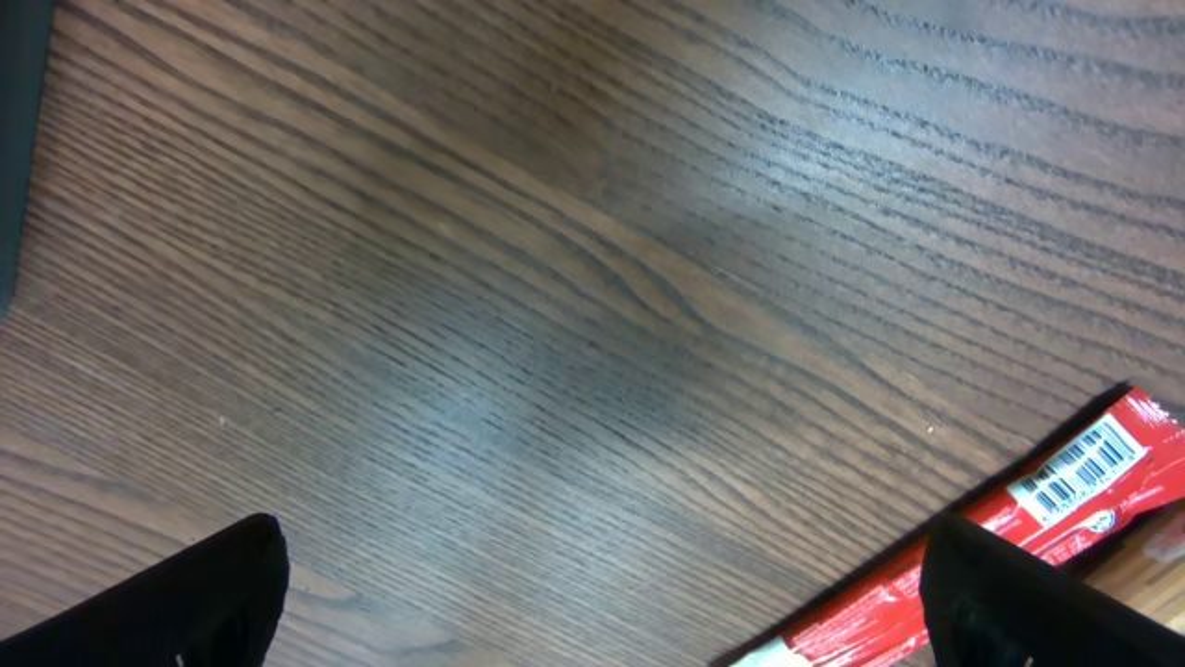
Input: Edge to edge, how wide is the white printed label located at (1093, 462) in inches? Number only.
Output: 0.6
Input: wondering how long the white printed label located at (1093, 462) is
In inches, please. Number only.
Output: 1.3
